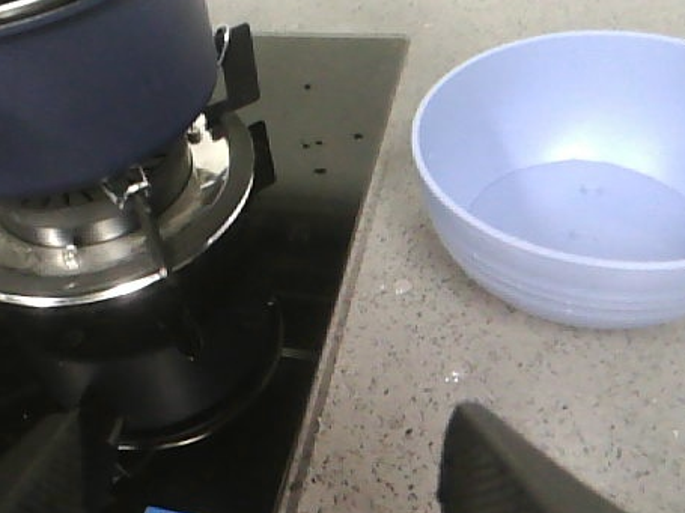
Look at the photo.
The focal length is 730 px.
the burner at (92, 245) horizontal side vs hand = left
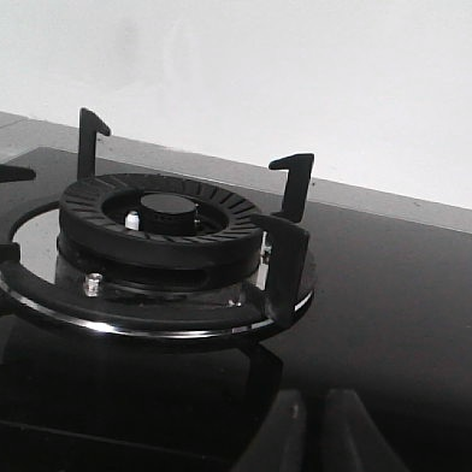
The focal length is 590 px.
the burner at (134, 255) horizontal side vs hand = left
